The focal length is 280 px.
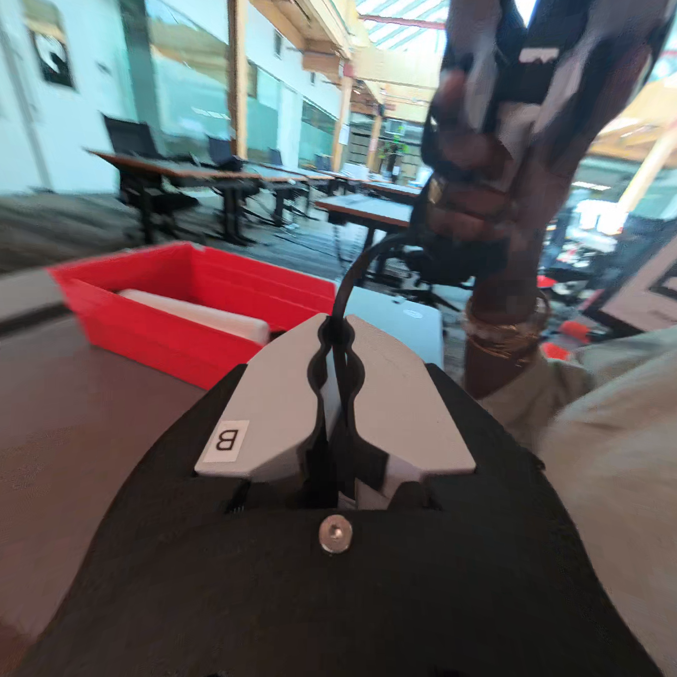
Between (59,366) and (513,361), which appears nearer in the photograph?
(513,361)

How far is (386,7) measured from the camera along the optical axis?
4.731 metres

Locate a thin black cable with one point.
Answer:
[353,278]

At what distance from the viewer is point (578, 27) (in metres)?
0.122

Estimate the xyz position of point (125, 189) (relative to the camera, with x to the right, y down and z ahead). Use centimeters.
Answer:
(-180.6, -125.9, 240.7)

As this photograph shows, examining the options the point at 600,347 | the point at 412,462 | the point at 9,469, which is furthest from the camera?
the point at 600,347

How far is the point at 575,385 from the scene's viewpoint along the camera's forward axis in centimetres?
29.8

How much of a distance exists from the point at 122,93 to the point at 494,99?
632.0 cm

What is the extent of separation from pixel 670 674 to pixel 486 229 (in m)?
0.232

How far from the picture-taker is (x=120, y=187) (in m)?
2.390

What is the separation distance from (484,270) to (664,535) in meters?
0.175

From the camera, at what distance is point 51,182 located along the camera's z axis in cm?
372.0

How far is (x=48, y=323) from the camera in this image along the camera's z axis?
1.316ft

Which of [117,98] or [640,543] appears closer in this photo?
[640,543]

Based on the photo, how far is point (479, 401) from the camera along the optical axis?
0.331 metres

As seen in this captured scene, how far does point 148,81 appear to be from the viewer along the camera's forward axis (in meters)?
4.181

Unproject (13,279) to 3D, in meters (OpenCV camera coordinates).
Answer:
(-0.557, -0.102, 0.487)

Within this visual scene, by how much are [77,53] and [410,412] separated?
19.949 ft
